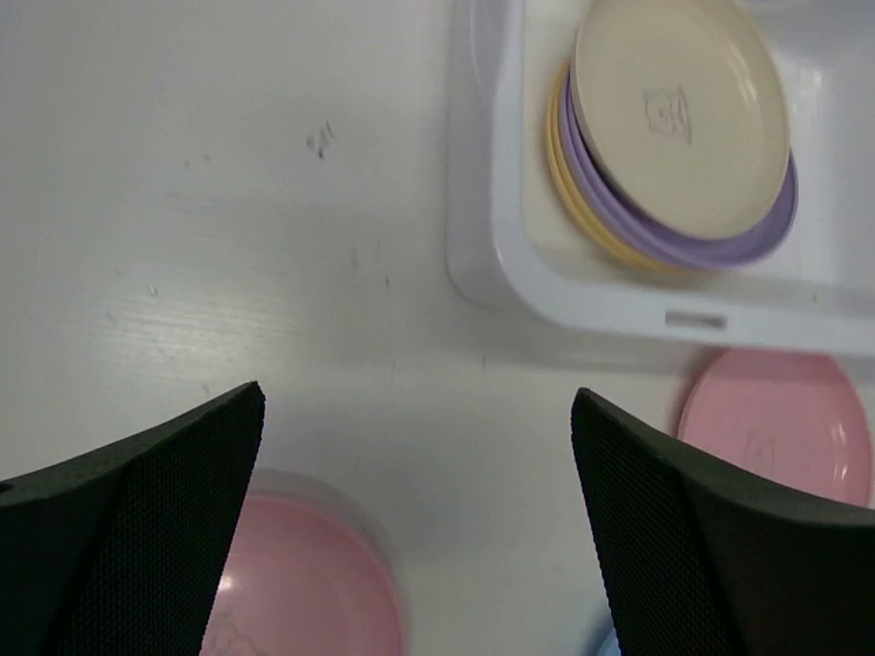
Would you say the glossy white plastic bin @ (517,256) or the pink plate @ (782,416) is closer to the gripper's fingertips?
the glossy white plastic bin

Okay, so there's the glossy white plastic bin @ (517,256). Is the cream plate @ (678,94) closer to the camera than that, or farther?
farther

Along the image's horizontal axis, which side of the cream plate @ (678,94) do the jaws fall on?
left

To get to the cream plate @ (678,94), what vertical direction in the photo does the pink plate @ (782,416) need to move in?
up

